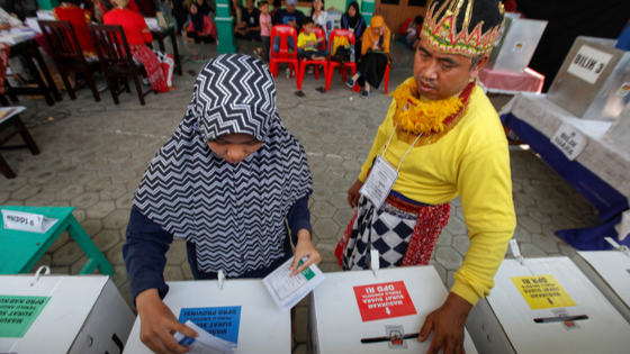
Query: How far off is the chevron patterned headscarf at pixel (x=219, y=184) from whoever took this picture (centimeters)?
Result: 88.7 cm
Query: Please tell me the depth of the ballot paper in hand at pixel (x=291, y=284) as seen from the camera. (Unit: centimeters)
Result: 87.8 cm
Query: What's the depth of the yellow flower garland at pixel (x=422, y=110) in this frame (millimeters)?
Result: 951 mm
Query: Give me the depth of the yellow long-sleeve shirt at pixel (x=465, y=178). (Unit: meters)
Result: 0.892 m
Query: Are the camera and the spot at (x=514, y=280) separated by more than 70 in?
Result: no
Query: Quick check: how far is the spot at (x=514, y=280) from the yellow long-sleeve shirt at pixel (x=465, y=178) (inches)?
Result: 14.2 in
